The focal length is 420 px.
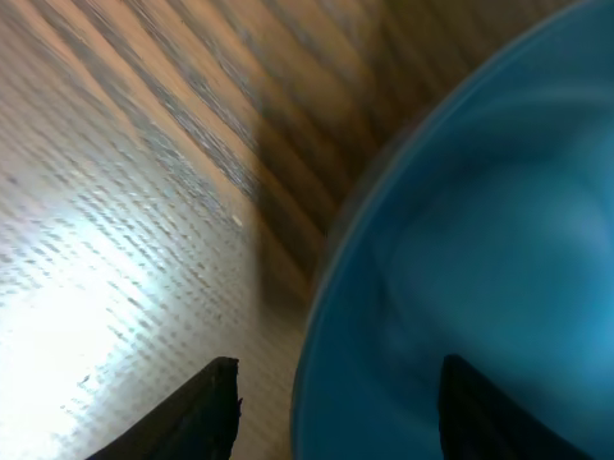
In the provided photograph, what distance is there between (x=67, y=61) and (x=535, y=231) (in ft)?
0.507

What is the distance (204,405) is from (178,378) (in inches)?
2.86

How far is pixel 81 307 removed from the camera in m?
0.129

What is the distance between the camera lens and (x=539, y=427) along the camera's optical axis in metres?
0.060

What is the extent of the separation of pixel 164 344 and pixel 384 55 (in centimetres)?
11.4

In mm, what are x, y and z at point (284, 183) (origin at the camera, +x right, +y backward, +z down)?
(-7, -129, -14)

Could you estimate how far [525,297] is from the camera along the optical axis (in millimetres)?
150

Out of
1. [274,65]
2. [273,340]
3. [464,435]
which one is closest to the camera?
[464,435]

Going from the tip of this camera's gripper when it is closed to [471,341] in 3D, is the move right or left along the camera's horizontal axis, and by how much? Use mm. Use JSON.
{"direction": "right", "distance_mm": 57}

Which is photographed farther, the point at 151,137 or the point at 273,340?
the point at 273,340

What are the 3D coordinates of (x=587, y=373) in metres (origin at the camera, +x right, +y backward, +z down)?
(0.112, -0.159, 0.058)

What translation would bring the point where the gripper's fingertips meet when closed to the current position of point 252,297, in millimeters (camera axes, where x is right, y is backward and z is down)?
(-22, -42, -12)

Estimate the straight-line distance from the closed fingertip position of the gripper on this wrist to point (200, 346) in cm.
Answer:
5.9

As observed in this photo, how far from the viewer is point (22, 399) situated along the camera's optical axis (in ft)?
0.439

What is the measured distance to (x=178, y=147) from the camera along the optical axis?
0.401 ft

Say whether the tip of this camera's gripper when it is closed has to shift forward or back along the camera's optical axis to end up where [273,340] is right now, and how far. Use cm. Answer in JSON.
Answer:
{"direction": "forward", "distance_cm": 4.7}

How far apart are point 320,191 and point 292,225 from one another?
14mm

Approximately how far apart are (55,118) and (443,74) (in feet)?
0.371

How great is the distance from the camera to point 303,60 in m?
0.121

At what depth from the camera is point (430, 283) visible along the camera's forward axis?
14.3 centimetres

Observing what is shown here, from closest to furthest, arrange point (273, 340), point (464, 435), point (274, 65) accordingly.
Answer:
point (464, 435)
point (274, 65)
point (273, 340)

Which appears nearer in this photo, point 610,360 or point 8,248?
point 8,248

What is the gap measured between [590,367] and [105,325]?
0.589 ft

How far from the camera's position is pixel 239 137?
0.124m

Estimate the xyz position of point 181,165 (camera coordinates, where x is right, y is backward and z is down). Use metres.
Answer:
(-0.037, -0.124, -0.019)

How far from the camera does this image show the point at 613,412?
155 millimetres
